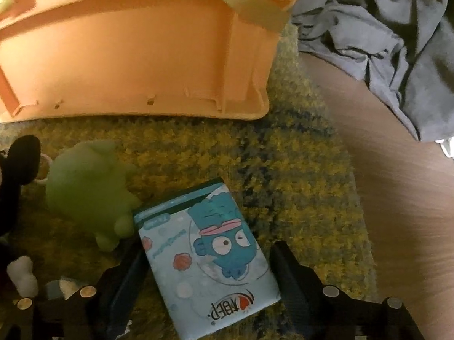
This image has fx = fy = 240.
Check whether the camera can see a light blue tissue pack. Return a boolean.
true
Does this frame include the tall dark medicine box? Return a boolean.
false
